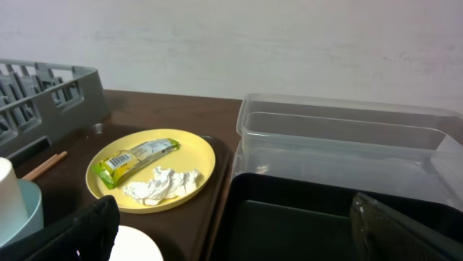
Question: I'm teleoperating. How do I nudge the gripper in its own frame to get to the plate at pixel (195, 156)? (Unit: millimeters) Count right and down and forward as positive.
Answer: [-58, 132, 264]

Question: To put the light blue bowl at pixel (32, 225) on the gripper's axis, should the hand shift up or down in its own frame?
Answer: down

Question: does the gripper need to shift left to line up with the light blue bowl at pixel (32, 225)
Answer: Yes.

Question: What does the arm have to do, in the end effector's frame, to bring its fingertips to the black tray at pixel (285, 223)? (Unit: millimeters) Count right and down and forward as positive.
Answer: [69, 156, 145]

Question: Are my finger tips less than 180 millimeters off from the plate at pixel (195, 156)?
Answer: No.

